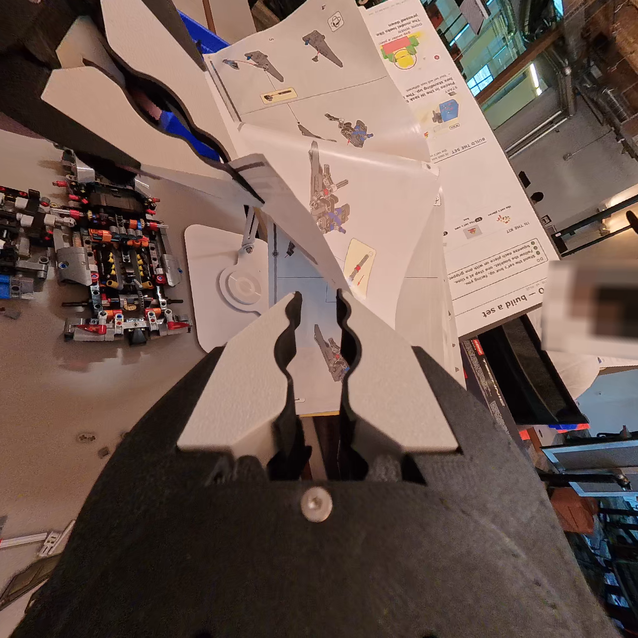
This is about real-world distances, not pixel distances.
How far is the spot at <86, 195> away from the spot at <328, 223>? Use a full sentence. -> Measured in 3D, the distance from the spot at <86, 195> to the spot at <328, 223> is 11.8 inches.
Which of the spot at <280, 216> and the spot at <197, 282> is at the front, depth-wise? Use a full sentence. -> In the depth comparison of the spot at <280, 216> and the spot at <197, 282>, the closer one is the spot at <280, 216>.
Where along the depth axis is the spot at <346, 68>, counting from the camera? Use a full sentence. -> The camera is separated from the spot at <346, 68> by 12.4 inches.
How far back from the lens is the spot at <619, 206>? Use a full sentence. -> In camera coordinates, the spot at <619, 206> has a depth of 77.9 inches.
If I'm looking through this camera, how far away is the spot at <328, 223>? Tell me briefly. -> The depth of the spot at <328, 223> is 9.6 inches.
